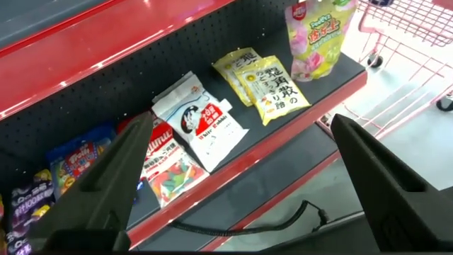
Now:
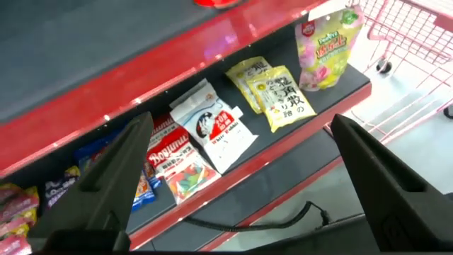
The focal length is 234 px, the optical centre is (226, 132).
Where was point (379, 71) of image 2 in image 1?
[369, 65]
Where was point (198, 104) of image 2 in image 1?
[183, 97]
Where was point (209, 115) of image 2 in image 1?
[195, 108]
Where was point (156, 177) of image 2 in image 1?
[140, 178]
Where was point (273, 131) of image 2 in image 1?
[265, 124]
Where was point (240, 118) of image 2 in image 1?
[228, 111]
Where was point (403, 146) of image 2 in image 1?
[398, 139]
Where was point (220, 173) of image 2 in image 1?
[208, 172]
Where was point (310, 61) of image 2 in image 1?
[302, 48]
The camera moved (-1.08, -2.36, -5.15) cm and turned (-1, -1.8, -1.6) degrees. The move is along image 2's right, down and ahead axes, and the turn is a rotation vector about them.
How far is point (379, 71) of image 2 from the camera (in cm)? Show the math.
Match in image 1: (369, 65)
Lens distortion: small
With the camera's turn undone = (369, 65) rotated by (1, 1.8, 1.6) degrees = (382, 63)
Parallax in y = 63 - 71 = -8 px, too small to triangulate
Depth: about 120.6 cm
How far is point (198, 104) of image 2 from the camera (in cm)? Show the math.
Match in image 1: (183, 97)
Lens distortion: small
With the camera's turn undone = (183, 97) rotated by (1, 1.8, 1.6) degrees = (191, 92)
Parallax in y = 92 - 104 = -12 px
Pixels from centre = 92 - 132 = -40 px
Depth = (focal length * move down - pixels from centre * move ahead) / parallax = (234 * (-2.36) - (-40) * (-5.15)) / (-12) = (-552.24 - 206) / (-12) = -758.24 / (-12) = 63.2 cm
